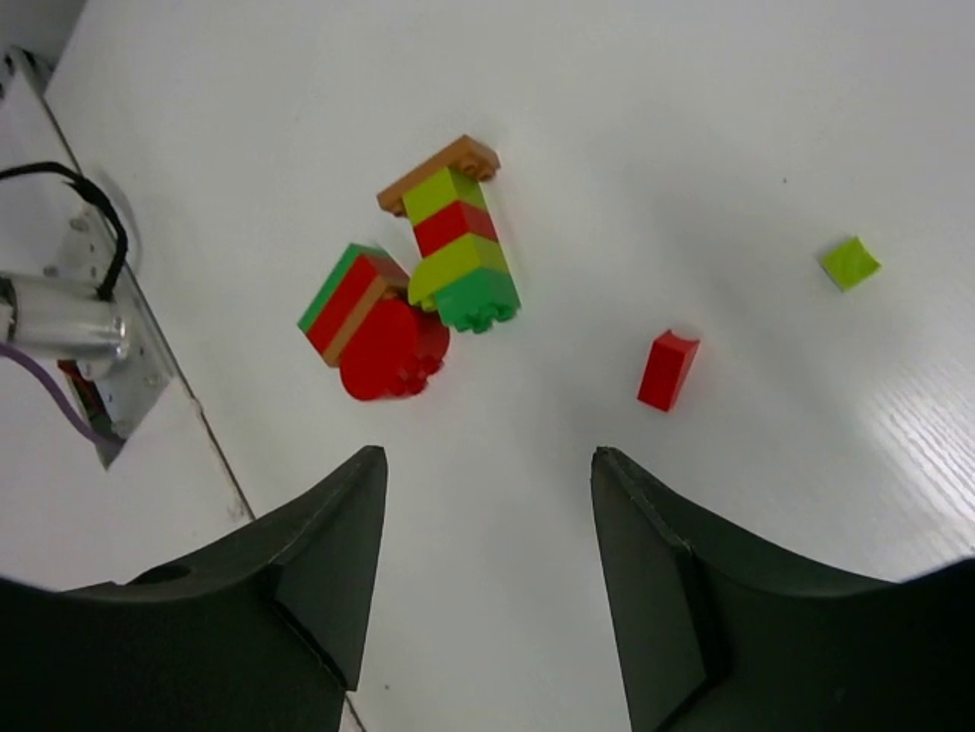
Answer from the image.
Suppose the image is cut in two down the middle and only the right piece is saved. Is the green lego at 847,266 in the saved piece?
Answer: yes
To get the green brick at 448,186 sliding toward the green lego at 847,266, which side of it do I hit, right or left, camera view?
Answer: left
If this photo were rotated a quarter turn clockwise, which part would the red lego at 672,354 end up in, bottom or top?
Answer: bottom
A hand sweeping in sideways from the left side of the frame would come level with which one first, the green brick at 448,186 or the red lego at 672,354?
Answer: the green brick
